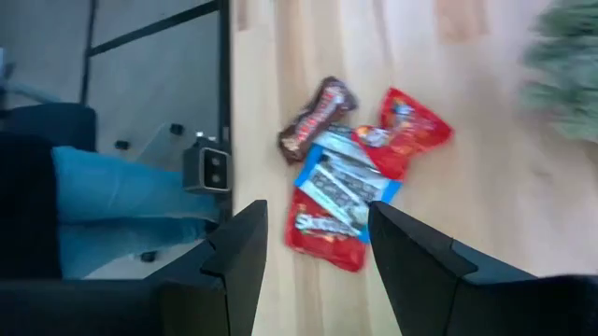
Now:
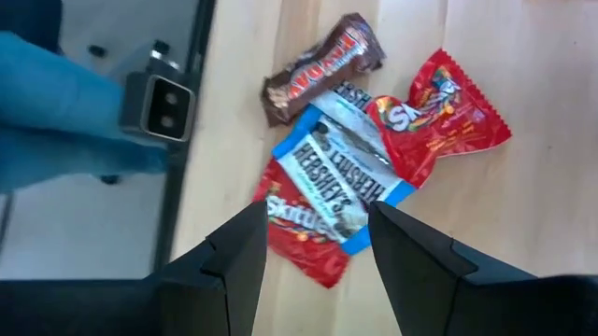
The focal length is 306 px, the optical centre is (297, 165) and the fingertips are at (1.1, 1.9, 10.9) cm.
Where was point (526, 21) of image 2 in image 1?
[445, 57]
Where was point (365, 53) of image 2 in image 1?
[343, 101]
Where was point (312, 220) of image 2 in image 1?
[335, 225]
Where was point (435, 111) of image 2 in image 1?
[399, 128]
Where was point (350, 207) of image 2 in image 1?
[358, 207]
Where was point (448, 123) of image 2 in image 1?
[410, 134]
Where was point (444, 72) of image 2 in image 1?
[398, 101]
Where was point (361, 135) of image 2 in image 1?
[353, 156]
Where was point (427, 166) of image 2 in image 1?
[404, 166]
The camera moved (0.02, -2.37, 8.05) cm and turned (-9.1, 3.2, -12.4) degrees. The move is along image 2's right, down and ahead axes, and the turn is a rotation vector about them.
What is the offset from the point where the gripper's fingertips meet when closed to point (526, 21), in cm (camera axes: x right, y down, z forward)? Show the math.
Match in image 1: (445, 57)
Lens distortion: small
Without the rotation = (445, 57) rotated by (9.1, -3.2, 12.4) degrees = (458, 38)
Shift in x = 458 − 526 = -68 px
Pixels from centre = 458 − 297 = 161 px
Depth = (focal length × move right − pixels from centre × move ahead) / shift = (306 × 0.02 − 161 × 8.05) / (-68) = (6.12 − 1296.05) / (-68) = -1289.93 / (-68) = 19.0 cm
Right of the camera ≈ 14.5 cm
Down from the camera ≈ -9.1 cm
From the fingertips = (right, down, depth) − fingertips = (14.5, -9.1, 19.0) − (1.1, 1.9, 10.9) = (13.4, -11.0, 8.1) cm
Between the fingers? no
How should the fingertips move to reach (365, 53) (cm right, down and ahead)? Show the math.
Match in image 1: (343, 101)
Lens distortion: small
Without the rotation = (343, 101) rotated by (9.1, -3.2, 12.4) degrees = (346, 59)
Shift in x = 346 − 365 = -19 px
Pixels from centre = 346 − 297 = 49 px
Depth = (focal length × move right − pixels from centre × move ahead) / shift = (306 × 0.02 − 49 × 8.05) / (-19) = (6.12 − 394.45) / (-19) = -388.33 / (-19) = 20.4 cm
Right of the camera = (x − centre x) × depth / focal length = (365 − 297) × 20.4 / 306 = 4.5 cm
Down from the camera = (y − centre y) × depth / focal length = (53 − 165) × 20.4 / 306 = -7.5 cm
From the fingertips = (right, down, depth) − fingertips = (4.5, -7.5, 20.4) − (1.1, 1.9, 10.9) = (3.4, -9.4, 9.5) cm
Between the fingers? no
